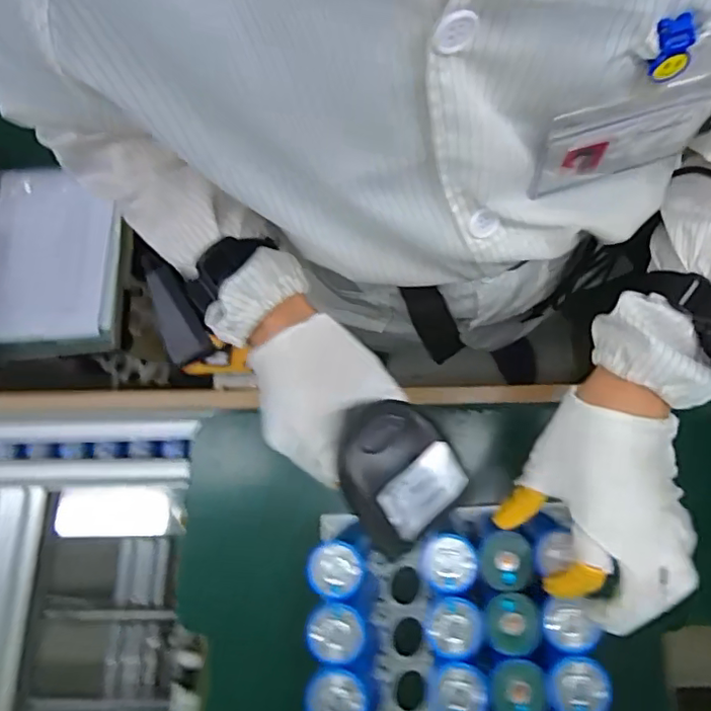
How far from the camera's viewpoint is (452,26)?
0.20 meters

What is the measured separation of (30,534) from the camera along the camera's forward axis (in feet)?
2.33

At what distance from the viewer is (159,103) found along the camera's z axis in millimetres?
266

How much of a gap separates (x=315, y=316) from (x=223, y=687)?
0.39 m

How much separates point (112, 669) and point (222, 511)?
0.51 m

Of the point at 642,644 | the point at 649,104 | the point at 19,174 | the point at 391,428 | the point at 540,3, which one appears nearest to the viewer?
the point at 540,3

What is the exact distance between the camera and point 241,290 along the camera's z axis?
1.228 ft

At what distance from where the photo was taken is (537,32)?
198mm

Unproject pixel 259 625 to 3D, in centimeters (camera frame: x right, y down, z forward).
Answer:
(-8.5, 25.0, 61.3)

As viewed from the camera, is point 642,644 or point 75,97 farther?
point 642,644

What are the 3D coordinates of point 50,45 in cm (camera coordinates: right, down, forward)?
(-13.4, -13.9, 25.2)

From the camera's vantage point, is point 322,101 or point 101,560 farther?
point 101,560

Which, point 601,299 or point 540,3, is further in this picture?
point 601,299

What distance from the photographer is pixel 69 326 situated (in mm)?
656

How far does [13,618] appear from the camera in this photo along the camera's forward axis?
27.50 inches

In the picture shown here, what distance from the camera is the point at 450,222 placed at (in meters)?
0.30

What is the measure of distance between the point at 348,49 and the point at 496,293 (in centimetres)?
24.5

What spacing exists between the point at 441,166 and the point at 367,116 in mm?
45

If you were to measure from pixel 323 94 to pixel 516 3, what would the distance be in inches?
3.47

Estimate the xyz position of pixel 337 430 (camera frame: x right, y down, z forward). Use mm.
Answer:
(-8, 41, 356)

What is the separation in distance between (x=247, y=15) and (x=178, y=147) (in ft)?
0.33

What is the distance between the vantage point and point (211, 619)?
59.4 centimetres

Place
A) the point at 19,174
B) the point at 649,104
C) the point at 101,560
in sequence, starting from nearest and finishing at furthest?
1. the point at 649,104
2. the point at 19,174
3. the point at 101,560
